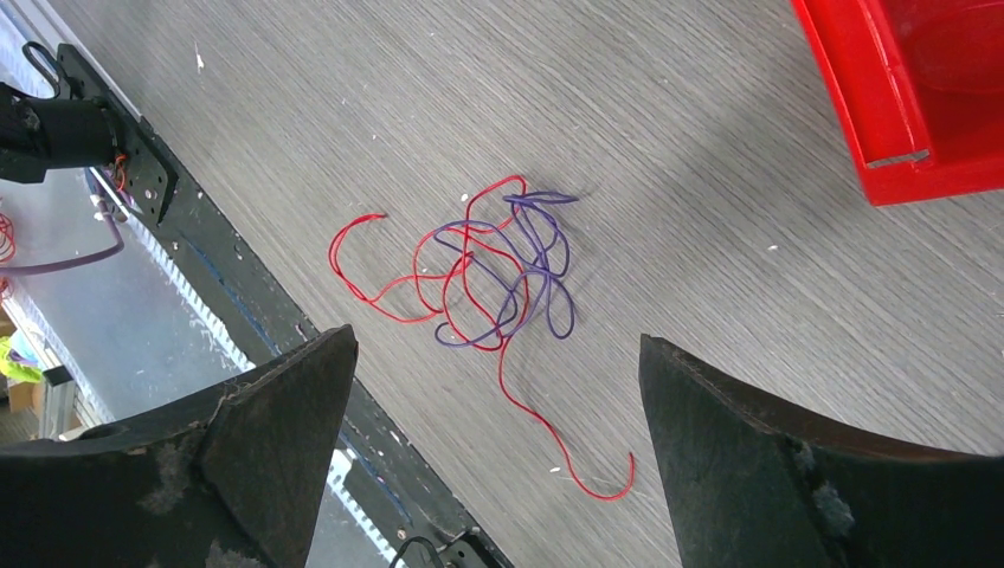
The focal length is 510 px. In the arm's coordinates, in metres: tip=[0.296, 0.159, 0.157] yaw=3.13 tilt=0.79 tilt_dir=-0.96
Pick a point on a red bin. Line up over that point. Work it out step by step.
Red bin: pixel (908, 52)
Spot straight below the gripper: (637, 255)
Gap right in the picture ≈ 0.096 m
Gap up in the picture ≈ 0.086 m
Picture right, in the arm's axes = (cos(yaw), sin(yaw)) = (cos(3.13), sin(3.13)) = (-1.000, 0.012)
Picture up, in the arm's axes = (-sin(yaw), cos(yaw)) = (-0.012, -1.000)
Move = gap right × picture right + gap up × picture up = 0.096 × (-1.000, 0.012) + 0.086 × (-0.012, -1.000) = (-0.097, -0.085) m
New position = tip + move = (0.296, 0.159) + (-0.097, -0.085) = (0.199, 0.074) m
Distance to move = √((-0.097)² + (-0.085)²) = 0.129 m
Lined up to begin with (within 0.02 m)? 0.129 ≥ 0.02, so no
